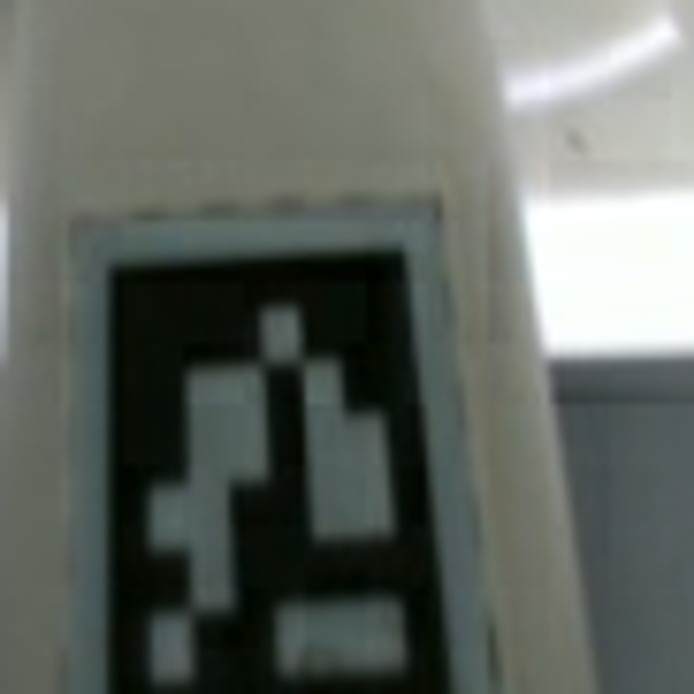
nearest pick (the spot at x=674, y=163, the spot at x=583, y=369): spot at x=674, y=163
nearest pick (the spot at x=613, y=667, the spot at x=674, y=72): spot at x=674, y=72
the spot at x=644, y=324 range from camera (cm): 19.2
